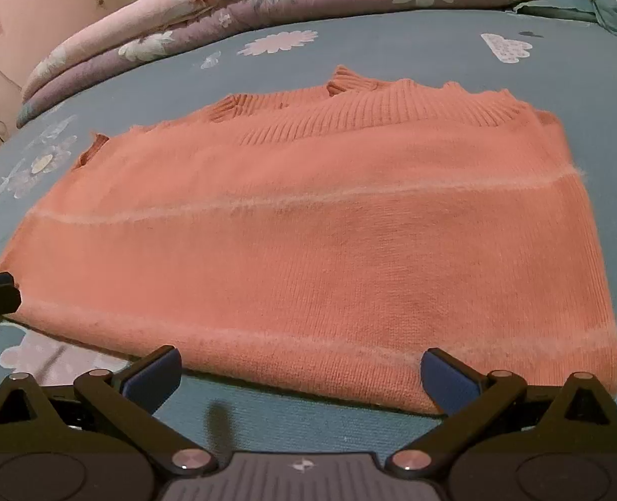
Is point (x=180, y=105) farther from the camera than point (x=613, y=369)? (Y/N)
Y

Which one is farther, camera-wise: point (x=24, y=41) or point (x=330, y=357)? Tell me briefly.
Looks like point (x=24, y=41).

Need depth of point (x=289, y=213) from the camera. I need it in cm. Tell me briefly.
21.4 cm or so.

What depth would a depth sensor at the camera report for point (x=409, y=113), in cm? Answer in a sentence.
The depth is 25.5 cm.

What depth would a depth sensor at the camera report for point (x=252, y=162), in cm? Tell me briefly.
About 26.4 cm from the camera.

